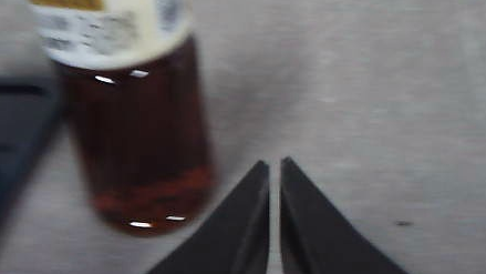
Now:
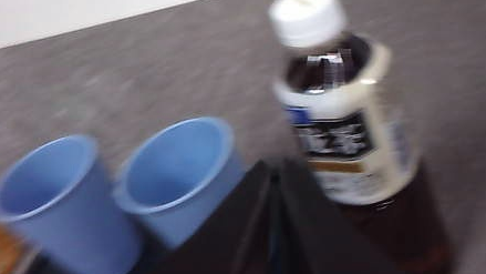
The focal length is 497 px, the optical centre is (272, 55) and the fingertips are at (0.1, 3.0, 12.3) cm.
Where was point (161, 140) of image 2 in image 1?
out of view
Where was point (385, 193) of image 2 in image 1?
[132, 57]
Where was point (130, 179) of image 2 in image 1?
out of view
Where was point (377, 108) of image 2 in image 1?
out of view
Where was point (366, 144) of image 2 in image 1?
out of view
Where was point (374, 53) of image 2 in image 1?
out of view
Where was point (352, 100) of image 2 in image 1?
out of view
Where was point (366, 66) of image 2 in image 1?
out of view
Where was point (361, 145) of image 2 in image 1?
out of view
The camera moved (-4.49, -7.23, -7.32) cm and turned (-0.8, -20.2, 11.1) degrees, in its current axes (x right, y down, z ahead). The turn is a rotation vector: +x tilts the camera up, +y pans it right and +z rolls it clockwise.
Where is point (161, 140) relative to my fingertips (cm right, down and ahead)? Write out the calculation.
In image 1: out of view, so can't triangulate
Depth by eye ≈ 36.6 cm
Right of the camera = (x − centre x) × depth ÷ focal length = (161 − 272) × 36.6 ÷ 497 = -8.2 cm
Down from the camera = (y − centre y) × depth ÷ focal length = (140 − 55) × 36.6 ÷ 497 = 6.3 cm
From the fingertips = (right, down, depth) − fingertips = (-8.2, 6.3, 36.6) − (0.1, 3.0, 12.3) = (-8.3, 3.3, 24.3) cm
Between the fingers? no
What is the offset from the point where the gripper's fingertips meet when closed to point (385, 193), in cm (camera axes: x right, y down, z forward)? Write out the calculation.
In image 1: (132, 57)
Lens distortion: small
Without the rotation = (132, 57) rotated by (0.8, 20.2, -11.1) degrees = (312, 59)
Disparity in y = 59 − 193 = -134 px
Pixels from centre = 59 − 55 = 4 px
Depth = (focal length × move down − pixels from centre × move ahead) ÷ disparity = (497 × (-7.23) − 4 × (-7.32)) ÷ (-134) = (-3593.31 − (-29.28)) ÷ (-134) = -3564.03 ÷ (-134) = 26.6 cm
Right of the camera = (x − centre x) × depth ÷ focal length = (385 − 272) × 26.6 ÷ 497 = 6.0 cm
Down from the camera = (y − centre y) × depth ÷ focal length = (193 − 55) × 26.6 ÷ 497 = 7.4 cm
From the fingertips = (right, down, depth) − fingertips = (6.0, 7.4, 26.6) − (0.1, 3.0, 12.3) = (5.9, 4.4, 14.3) cm
Between the fingers? no
